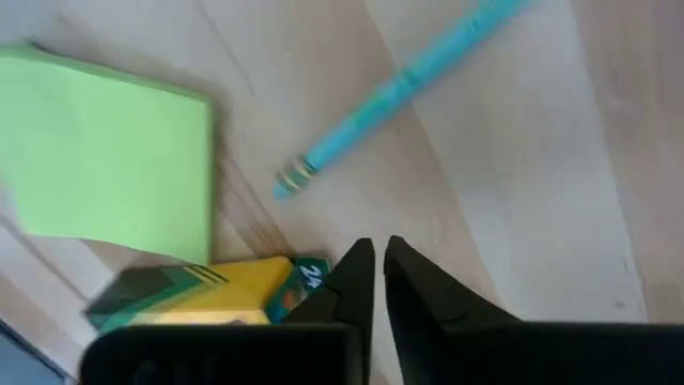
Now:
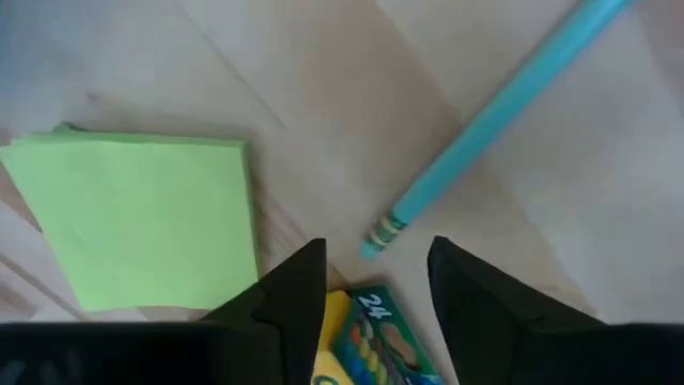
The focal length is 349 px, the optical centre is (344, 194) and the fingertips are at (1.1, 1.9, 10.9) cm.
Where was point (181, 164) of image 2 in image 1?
[144, 108]
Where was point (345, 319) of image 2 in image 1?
[283, 284]
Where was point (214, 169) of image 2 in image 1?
[176, 121]
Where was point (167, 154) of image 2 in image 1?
[131, 95]
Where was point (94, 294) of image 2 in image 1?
[38, 219]
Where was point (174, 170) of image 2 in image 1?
[136, 113]
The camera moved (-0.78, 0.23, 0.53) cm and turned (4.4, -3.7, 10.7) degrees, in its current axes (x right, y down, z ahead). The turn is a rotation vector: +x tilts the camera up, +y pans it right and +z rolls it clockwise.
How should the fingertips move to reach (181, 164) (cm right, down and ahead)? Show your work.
Same point in image 1: (144, 108)
Lens distortion: small
Without the rotation = (144, 108) rotated by (-4.4, 3.7, -10.7) degrees = (166, 173)
Disparity in x = 166 - 181 = -15 px
Pixels from centre = 166 - 344 = -178 px
Depth = (focal length * move right - pixels from centre * move ahead) / disparity = (349 * (-0.78) - (-178) * 0.53) / (-15) = (-272.22 - (-94.34)) / (-15) = -177.88 / (-15) = 11.9 cm
Right of the camera = (x - centre x) * depth / focal length = (181 - 344) * 11.9 / 349 = -5.6 cm
Down from the camera = (y - centre y) * depth / focal length = (164 - 194) * 11.9 / 349 = -1.0 cm
From the fingertips = (right, down, depth) - fingertips = (-5.6, -1.0, 11.9) - (1.1, 1.9, 10.9) = (-6.7, -2.9, 1.0) cm
Between the fingers? no
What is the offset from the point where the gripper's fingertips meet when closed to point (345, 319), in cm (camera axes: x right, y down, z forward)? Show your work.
Same point in image 1: (283, 284)
Lens distortion: small
Without the rotation = (283, 284) rotated by (-4.4, 3.7, -10.7) degrees = (325, 320)
Disparity in x = 325 - 345 = -20 px
Pixels from centre = 325 - 344 = -19 px
Depth = (focal length * move right - pixels from centre * move ahead) / disparity = (349 * (-0.78) - (-19) * 0.53) / (-20) = (-272.22 - (-10.07)) / (-20) = -262.15 / (-20) = 13.1 cm
Right of the camera = (x - centre x) * depth / focal length = (345 - 344) * 13.1 / 349 = 0.0 cm
Down from the camera = (y - centre y) * depth / focal length = (319 - 194) * 13.1 / 349 = 4.7 cm
From the fingertips = (right, down, depth) - fingertips = (0.0, 4.7, 13.1) - (1.1, 1.9, 10.9) = (-1.1, 2.8, 2.2) cm
Between the fingers? no
